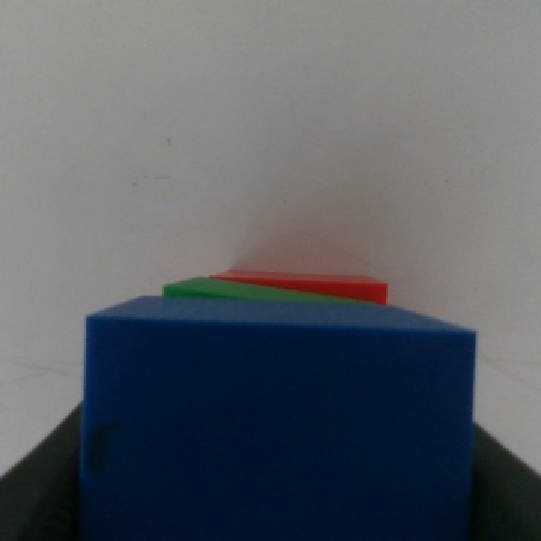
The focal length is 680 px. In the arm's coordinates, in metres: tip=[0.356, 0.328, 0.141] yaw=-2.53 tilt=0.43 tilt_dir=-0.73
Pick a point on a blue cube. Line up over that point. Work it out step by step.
Blue cube: at (280, 414)
Going straight down, the gripper lands at: (257, 457)
Offset right in the image: about 0.005 m
Offset up in the image: about 0.011 m
Image right, in the arm's axes = (cos(yaw), sin(yaw)) = (cos(-2.53), sin(-2.53)) = (-0.819, -0.574)
Image up, in the arm's axes = (-sin(yaw), cos(yaw)) = (0.574, -0.819)
Move = offset right * image right + offset up * image up = 0.005 * (-0.819, -0.574) + 0.011 * (0.574, -0.819) = (0.002, -0.012) m
Goal = tip + move = (0.356, 0.328) + (0.002, -0.012) = (0.358, 0.316) m
Distance to move = sqrt(0.002^2 + (-0.012)^2) = 0.012 m
Already lined up (within 0.02 m)? 0.012 < 0.02, so yes
